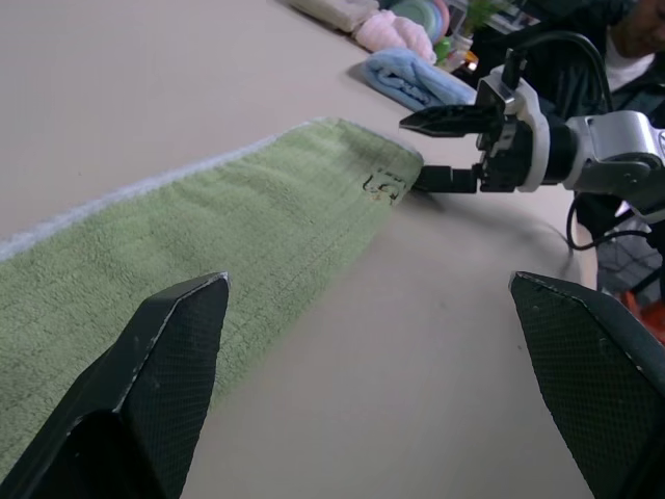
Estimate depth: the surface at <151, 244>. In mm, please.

214 mm

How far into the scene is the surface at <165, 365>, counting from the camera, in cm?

6.7 cm

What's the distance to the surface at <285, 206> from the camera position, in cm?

27.7 cm

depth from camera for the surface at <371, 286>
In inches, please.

10.2 in

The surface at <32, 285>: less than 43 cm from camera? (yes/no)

yes

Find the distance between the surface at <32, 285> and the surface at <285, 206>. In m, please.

0.150 m

